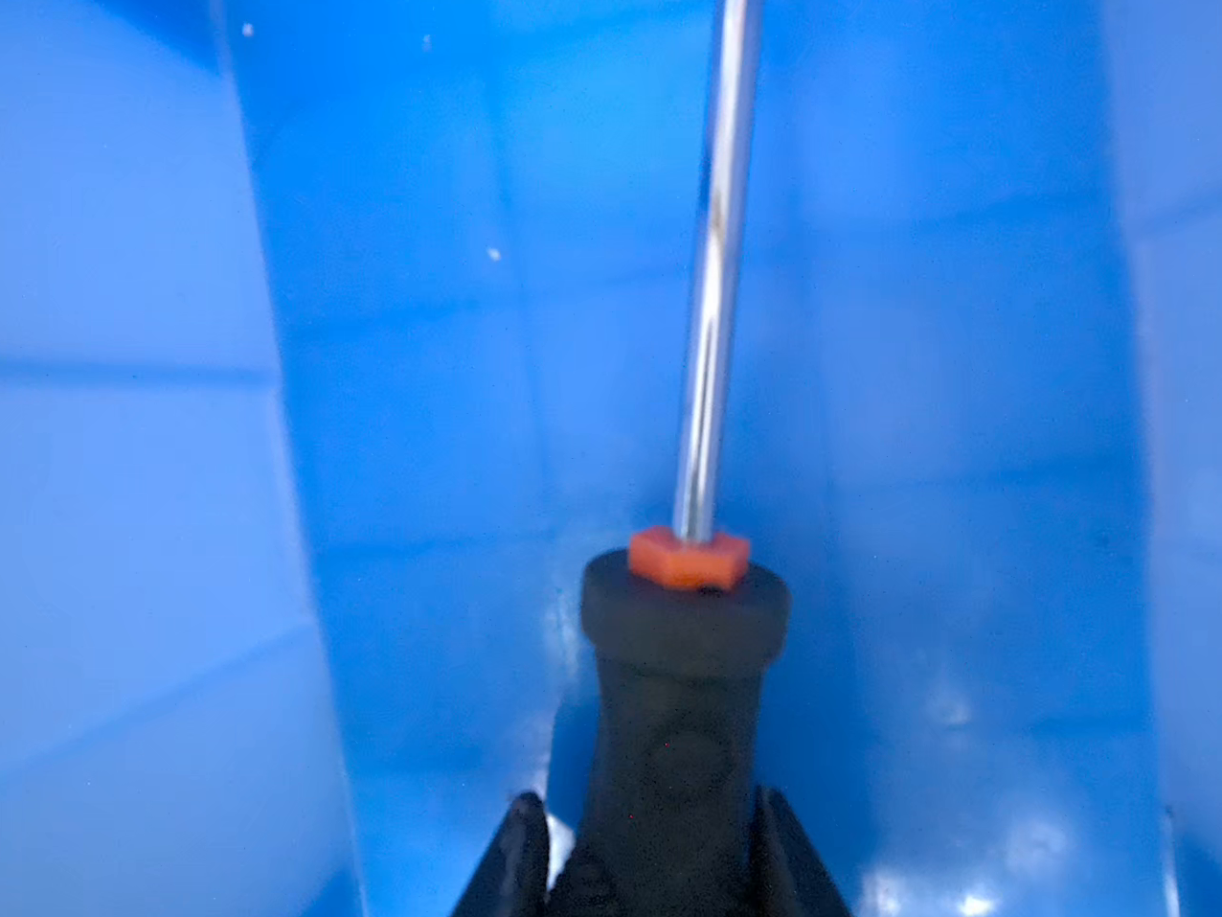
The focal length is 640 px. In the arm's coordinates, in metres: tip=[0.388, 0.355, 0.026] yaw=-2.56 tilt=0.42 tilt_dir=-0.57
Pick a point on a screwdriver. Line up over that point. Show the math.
Screwdriver: at (681, 647)
Spot straight below the gripper: (643, 816)
Gap right in the image: about 0.007 m
Gap up in the image: about 0.029 m
Image right, in the arm's axes = (cos(yaw), sin(yaw)) = (cos(-2.56), sin(-2.56)) = (-0.836, -0.549)
Image up, in the arm's axes = (-sin(yaw), cos(yaw)) = (0.549, -0.836)
Move = gap right * image right + gap up * image up = 0.007 * (-0.836, -0.549) + 0.029 * (0.549, -0.836) = (0.010, -0.028) m
New position = tip + move = (0.388, 0.355) + (0.010, -0.028) = (0.398, 0.327) m
Distance to move = sqrt(0.010^2 + (-0.028)^2) = 0.030 m
Lined up before moving (within 0.02 m)? 0.030 >= 0.02, so no
